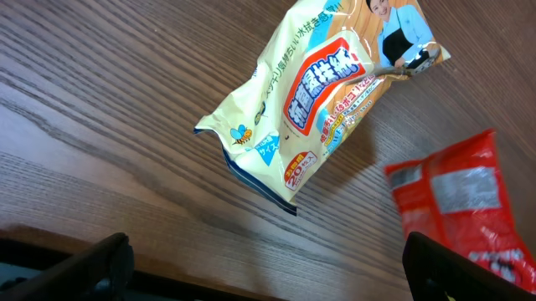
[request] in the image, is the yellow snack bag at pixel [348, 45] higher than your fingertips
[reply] yes
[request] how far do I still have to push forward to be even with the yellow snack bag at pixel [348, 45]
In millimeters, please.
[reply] 151 millimeters
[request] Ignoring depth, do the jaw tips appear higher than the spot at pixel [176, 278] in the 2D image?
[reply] yes
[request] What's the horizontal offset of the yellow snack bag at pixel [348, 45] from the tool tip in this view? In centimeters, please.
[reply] 6.2 centimeters to the right
